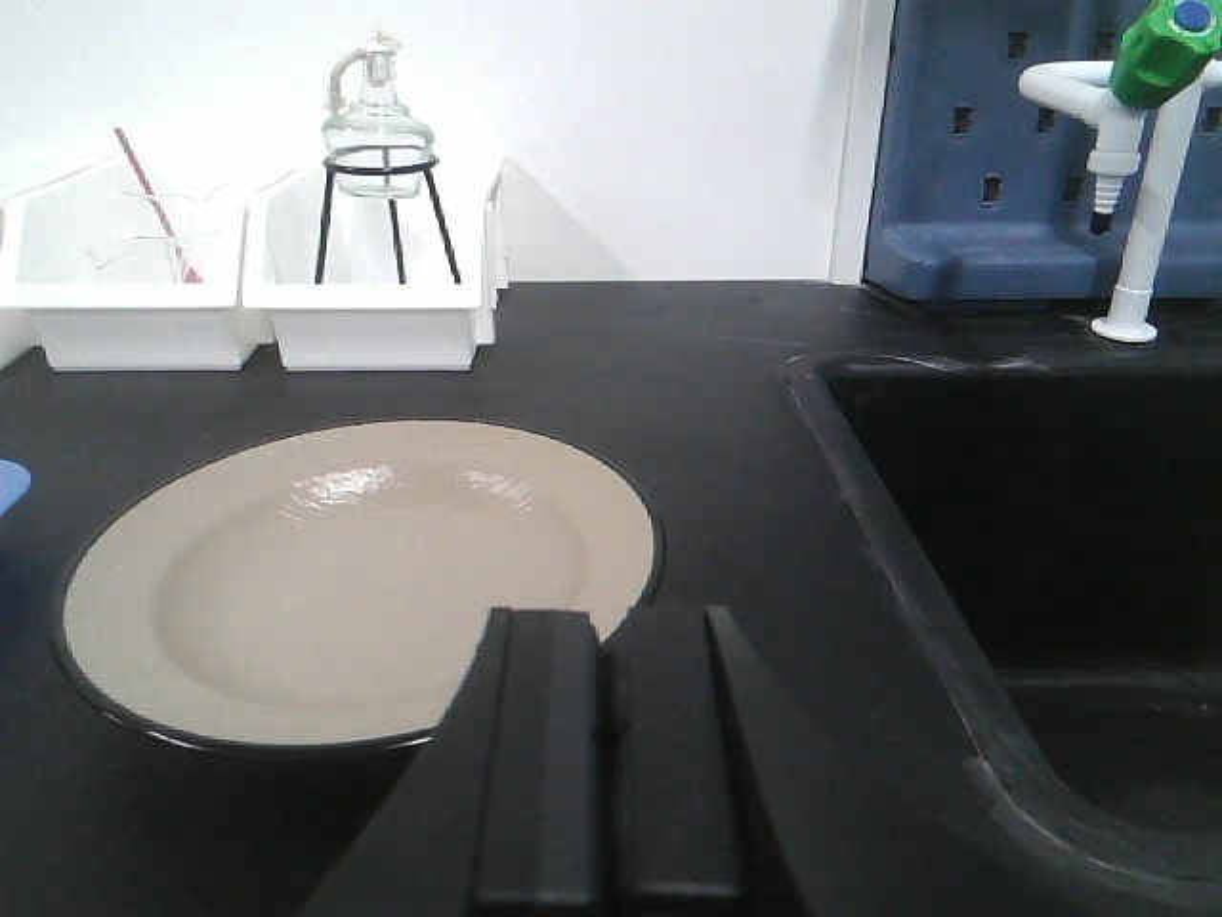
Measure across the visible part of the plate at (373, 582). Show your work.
Real size ≈ 21.3 cm
Edges: (65, 598), (652, 569)
Size in pixels = √((652 − 65)² + (598 − 569)²) = 588 px
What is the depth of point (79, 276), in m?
0.673
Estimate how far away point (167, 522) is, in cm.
39.5
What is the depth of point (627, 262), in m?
0.855
